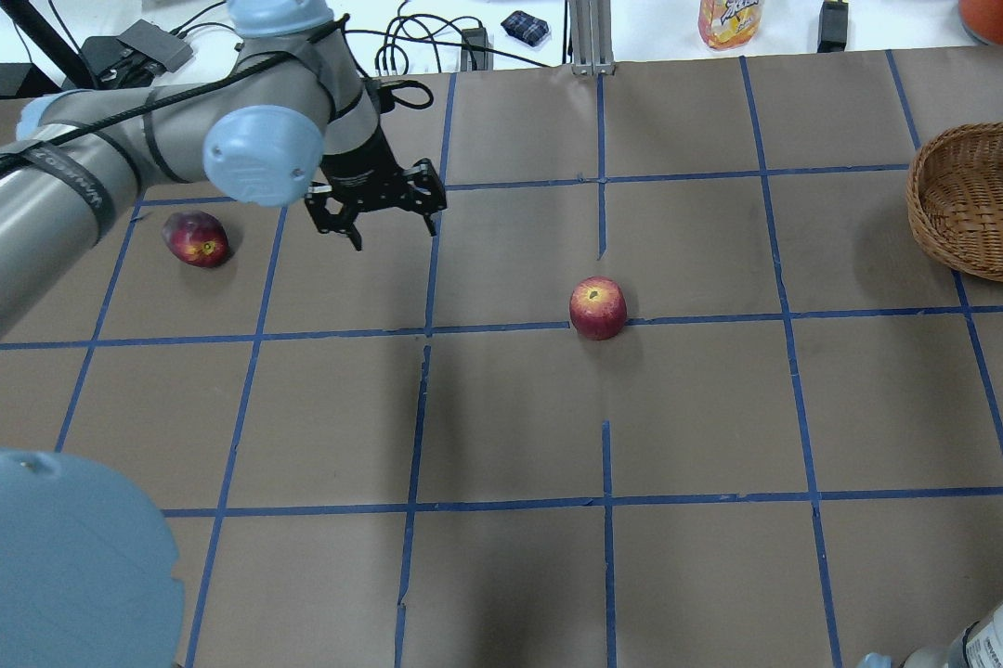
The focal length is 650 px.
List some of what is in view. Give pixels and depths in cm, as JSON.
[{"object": "dark blue checkered pouch", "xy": [527, 29], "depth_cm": 120.9}, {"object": "black power adapter", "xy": [833, 25], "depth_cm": 115.7}, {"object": "aluminium frame post", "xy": [590, 19], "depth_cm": 96.9}, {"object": "orange juice bottle", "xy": [722, 24], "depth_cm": 115.5}]
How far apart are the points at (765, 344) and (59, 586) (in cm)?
76.7
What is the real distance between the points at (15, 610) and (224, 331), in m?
0.783
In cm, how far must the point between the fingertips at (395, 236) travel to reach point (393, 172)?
12.2
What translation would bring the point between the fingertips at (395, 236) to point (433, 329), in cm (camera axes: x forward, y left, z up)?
10.3, -2.2, -11.5
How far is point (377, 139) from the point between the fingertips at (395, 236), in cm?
16.5
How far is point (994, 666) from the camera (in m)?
0.423
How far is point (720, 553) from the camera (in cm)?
75.3
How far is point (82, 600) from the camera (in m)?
0.228
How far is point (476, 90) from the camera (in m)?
1.076
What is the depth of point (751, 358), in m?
0.855
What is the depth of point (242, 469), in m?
0.830
